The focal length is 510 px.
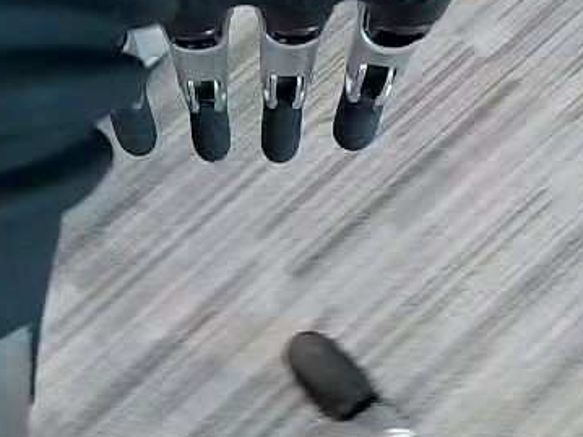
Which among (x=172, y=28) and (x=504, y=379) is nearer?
(x=172, y=28)

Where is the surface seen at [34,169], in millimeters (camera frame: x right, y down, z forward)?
(-30, -6, 59)

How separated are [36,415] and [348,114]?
0.569 meters

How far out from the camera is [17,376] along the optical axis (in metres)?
0.067

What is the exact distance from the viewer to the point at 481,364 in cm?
58.1

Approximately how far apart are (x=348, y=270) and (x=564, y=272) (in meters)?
0.239

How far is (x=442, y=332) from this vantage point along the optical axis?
592mm

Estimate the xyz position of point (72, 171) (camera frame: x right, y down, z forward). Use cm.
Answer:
(-2.8, -0.6, 6.2)

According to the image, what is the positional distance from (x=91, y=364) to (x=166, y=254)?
0.523 ft

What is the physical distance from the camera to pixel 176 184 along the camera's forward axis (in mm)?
644

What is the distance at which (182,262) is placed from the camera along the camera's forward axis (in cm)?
61.4

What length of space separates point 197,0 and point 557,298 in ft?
2.026

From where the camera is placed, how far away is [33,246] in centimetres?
6.2

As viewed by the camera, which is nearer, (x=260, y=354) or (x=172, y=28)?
(x=172, y=28)

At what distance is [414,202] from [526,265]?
0.143 m

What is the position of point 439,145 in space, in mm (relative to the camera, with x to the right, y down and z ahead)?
(176, -87, 655)

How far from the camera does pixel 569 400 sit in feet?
1.869

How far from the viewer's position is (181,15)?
9.5cm

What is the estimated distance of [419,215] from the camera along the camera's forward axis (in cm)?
63.0

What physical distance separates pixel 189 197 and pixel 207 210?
29mm
